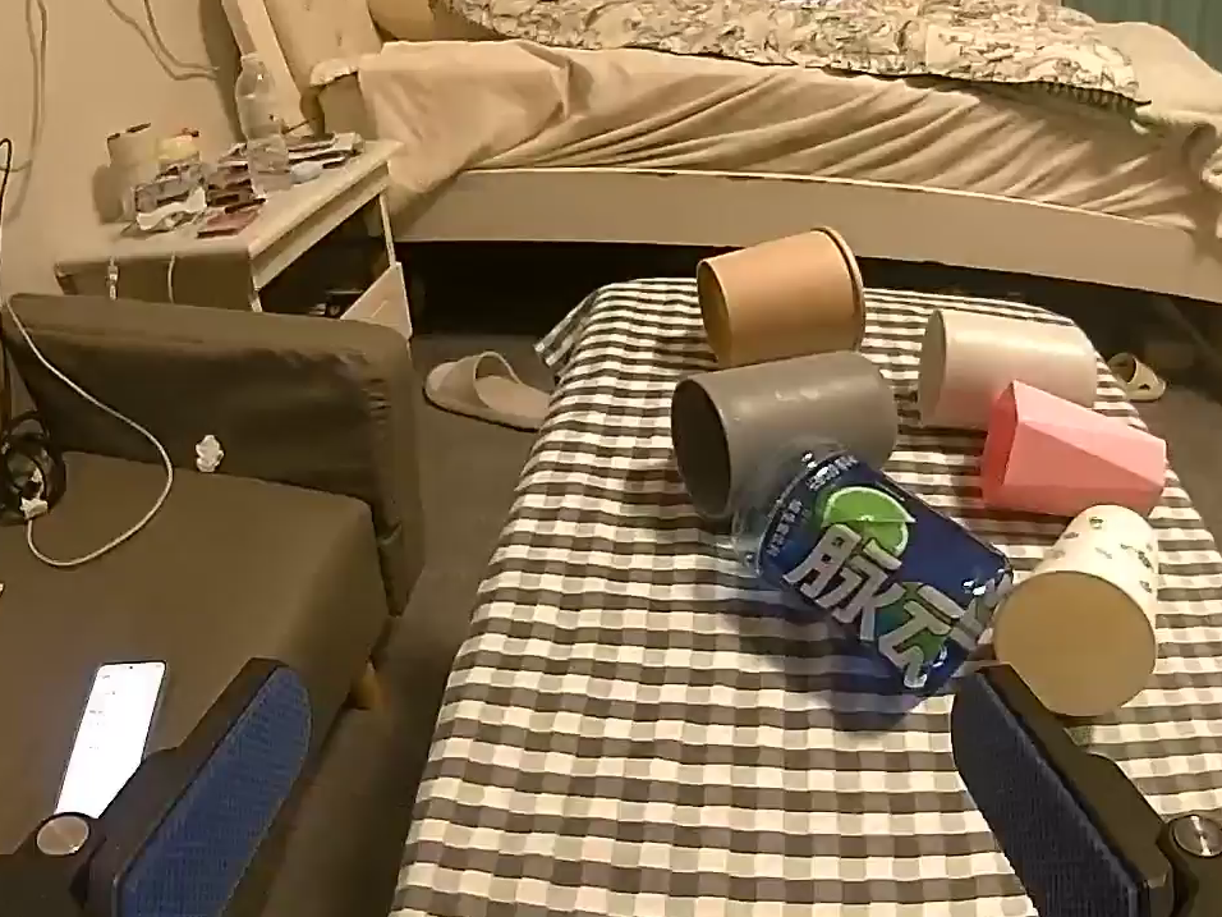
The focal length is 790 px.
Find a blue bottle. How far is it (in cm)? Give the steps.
Location: (869, 576)
Opposite edges: (840, 625), (926, 504)
Size in pixels = √((926 - 840)² + (625 - 504)²) = 148 px
Actual size ≈ 5.9 cm
Distance = focal length · actual size / size in pixels = 790 · 5.9 / 148 = 31.5 cm
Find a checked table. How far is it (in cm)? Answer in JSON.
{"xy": [722, 851], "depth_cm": 25.3}
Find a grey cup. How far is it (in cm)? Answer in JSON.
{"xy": [780, 429], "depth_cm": 36.4}
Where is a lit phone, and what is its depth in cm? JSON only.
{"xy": [115, 736], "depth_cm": 48.9}
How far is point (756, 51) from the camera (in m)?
1.253
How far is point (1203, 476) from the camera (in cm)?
119.9
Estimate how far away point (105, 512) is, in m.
0.711
